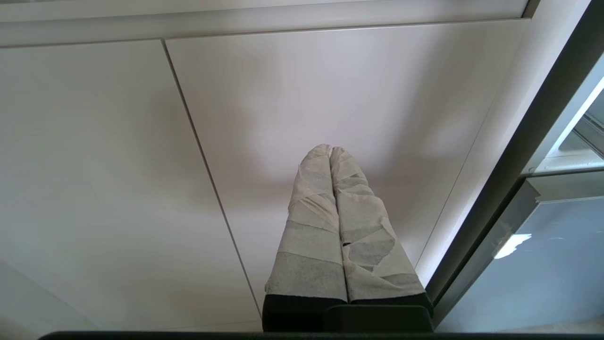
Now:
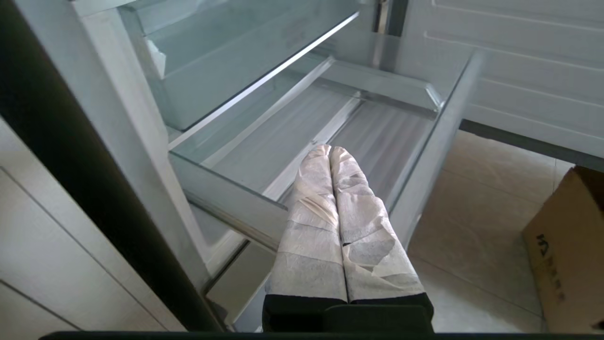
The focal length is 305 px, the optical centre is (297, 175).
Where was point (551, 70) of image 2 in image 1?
out of view
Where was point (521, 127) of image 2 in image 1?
out of view
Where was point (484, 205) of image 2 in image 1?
out of view
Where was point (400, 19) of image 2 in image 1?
out of view
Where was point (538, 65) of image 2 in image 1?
out of view
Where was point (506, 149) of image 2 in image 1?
out of view
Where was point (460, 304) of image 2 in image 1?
out of view
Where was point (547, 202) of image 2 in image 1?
out of view
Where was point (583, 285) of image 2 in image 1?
out of view
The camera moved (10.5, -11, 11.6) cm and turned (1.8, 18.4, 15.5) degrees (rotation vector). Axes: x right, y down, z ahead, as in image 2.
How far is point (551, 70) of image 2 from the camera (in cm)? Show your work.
In image 1: out of view, so can't triangulate
Estimated depth: about 46.5 cm
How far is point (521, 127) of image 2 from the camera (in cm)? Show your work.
In image 1: out of view, so can't triangulate
Estimated depth: about 54.0 cm
